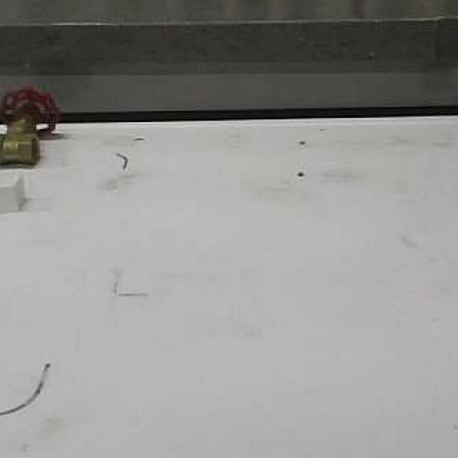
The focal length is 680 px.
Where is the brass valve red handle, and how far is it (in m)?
(29, 111), 0.600 m
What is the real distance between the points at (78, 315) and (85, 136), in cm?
27.5
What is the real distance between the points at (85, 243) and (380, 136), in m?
0.291
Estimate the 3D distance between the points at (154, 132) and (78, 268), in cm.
23.0
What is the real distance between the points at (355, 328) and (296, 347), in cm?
3.7
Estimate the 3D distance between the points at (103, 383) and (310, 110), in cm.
39.2
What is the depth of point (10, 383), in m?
0.338
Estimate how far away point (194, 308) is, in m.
0.392
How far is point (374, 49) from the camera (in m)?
0.622
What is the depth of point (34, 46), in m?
0.622
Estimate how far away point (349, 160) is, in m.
0.574
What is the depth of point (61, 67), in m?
0.633
